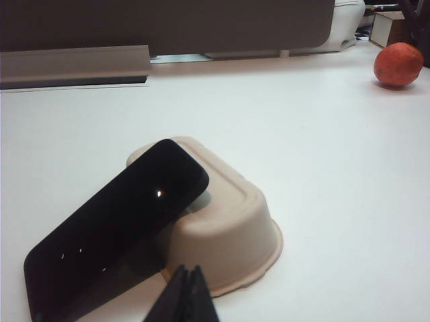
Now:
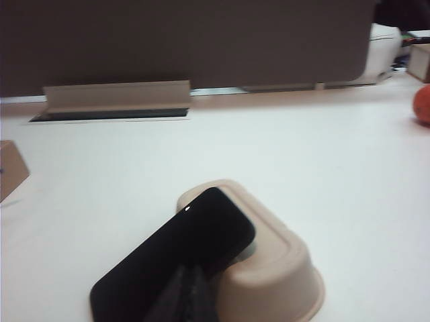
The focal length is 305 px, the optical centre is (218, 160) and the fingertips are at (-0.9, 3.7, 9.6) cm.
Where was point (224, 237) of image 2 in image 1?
[175, 187]
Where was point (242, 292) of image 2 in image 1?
[194, 243]
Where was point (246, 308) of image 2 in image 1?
[198, 260]
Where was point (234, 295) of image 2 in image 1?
[184, 247]
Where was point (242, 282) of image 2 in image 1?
[194, 233]
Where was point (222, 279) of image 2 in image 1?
[173, 231]
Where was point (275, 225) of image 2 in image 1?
[231, 177]
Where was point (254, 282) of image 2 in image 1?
[206, 232]
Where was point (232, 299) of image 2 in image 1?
[183, 252]
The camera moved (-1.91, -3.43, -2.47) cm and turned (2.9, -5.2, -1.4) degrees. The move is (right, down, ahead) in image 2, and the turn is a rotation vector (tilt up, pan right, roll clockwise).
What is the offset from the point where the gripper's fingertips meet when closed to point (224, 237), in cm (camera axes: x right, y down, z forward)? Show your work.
In image 1: (175, 187)
Lens distortion: small
Without the rotation = (175, 187) rotated by (-2.9, 5.2, 1.4) degrees = (202, 202)
Parallax in y = 202 - 237 = -35 px
Pixels from centre = 202 - 160 = 42 px
Depth = (focal length * move down - pixels from centre * move ahead) / parallax = (305 * (-3.43) - 42 * (-2.47)) / (-35) = (-1046.15 - (-103.74)) / (-35) = -942.41 / (-35) = 26.9 cm
Right of the camera = (x - centre x) * depth / focal length = (224 - 218) * 26.9 / 305 = 0.5 cm
Down from the camera = (y - centre y) * depth / focal length = (237 - 160) * 26.9 / 305 = 6.8 cm
From the fingertips = (right, down, depth) - fingertips = (0.5, 6.8, 26.9) - (-0.9, 3.7, 9.6) = (1.4, 3.1, 17.3) cm
Would closing now pinch that exact spot? no
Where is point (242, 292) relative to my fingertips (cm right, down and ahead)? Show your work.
In image 1: (194, 243)
Lens distortion: small
Without the rotation = (194, 243) rotated by (-2.9, 5.2, 1.4) degrees = (219, 259)
Parallax in y = 259 - 292 = -33 px
Pixels from centre = 259 - 160 = 99 px
Depth = (focal length * move down - pixels from centre * move ahead) / parallax = (305 * (-3.43) - 99 * (-2.47)) / (-33) = (-1046.15 - (-244.53)) / (-33) = -801.62 / (-33) = 24.3 cm
Right of the camera = (x - centre x) * depth / focal length = (242 - 218) * 24.3 / 305 = 1.9 cm
Down from the camera = (y - centre y) * depth / focal length = (292 - 160) * 24.3 / 305 = 10.5 cm
From the fingertips = (right, down, depth) - fingertips = (1.9, 10.5, 24.3) - (-0.9, 3.7, 9.6) = (2.8, 6.8, 14.7) cm
Would closing now pinch that exact spot? no
